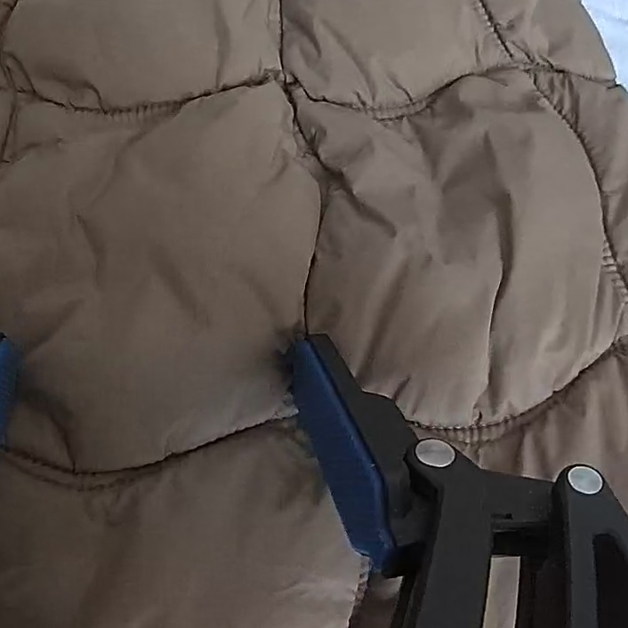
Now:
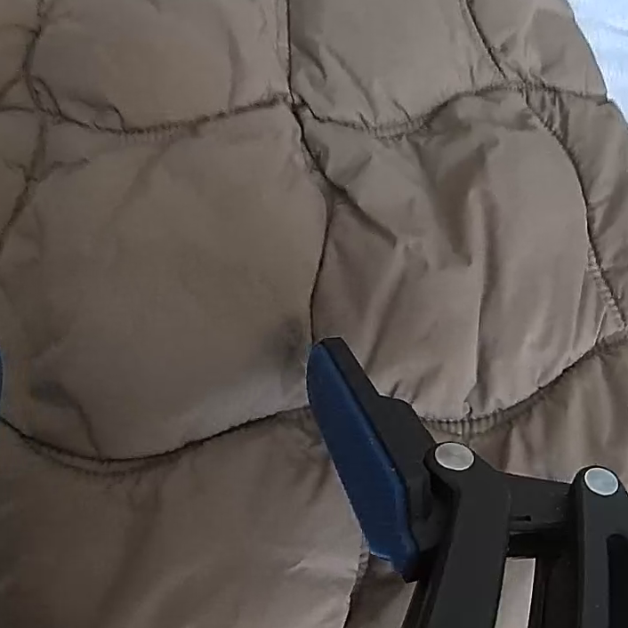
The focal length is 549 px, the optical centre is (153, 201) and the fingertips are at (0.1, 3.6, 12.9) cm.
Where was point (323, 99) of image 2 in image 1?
[317, 77]
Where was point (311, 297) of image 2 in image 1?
[304, 292]
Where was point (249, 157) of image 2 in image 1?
[237, 140]
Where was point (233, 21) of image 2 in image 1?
out of view
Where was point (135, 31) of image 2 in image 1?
[116, 4]
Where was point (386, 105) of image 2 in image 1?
[385, 84]
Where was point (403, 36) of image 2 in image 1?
[404, 10]
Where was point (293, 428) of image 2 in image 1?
[284, 437]
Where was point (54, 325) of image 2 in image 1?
[31, 322]
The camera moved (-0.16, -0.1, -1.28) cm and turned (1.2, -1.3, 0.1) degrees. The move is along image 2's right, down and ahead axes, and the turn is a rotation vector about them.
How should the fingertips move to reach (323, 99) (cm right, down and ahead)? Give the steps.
In image 1: (317, 77)
Lens distortion: too large to triangulate
Depth by eye ≈ 16.6 cm
Right of the camera ≈ 5.4 cm
Down from the camera ≈ -3.2 cm
From the fingertips = (right, down, depth) - fingertips = (5.4, -3.2, 16.6) - (0.1, 3.6, 12.9) = (5.3, -6.8, 3.7) cm
Between the fingers? no
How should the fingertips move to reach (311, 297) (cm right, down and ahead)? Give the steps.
In image 1: (304, 292)
Lens distortion: small
Corrected for the turn = (304, 292) rotated by (-1.2, 1.3, -0.1) degrees = (318, 304)
Shift in x = 318 - 311 = 7 px, too small to triangulate
Depth by eye ≈ 13.4 cm
Right of the camera ≈ 4.0 cm
Down from the camera ≈ 2.4 cm
From the fingertips = (right, down, depth) - fingertips = (4.0, 2.4, 13.4) - (0.1, 3.6, 12.9) = (3.9, -1.2, 0.5) cm
Between the fingers? maybe
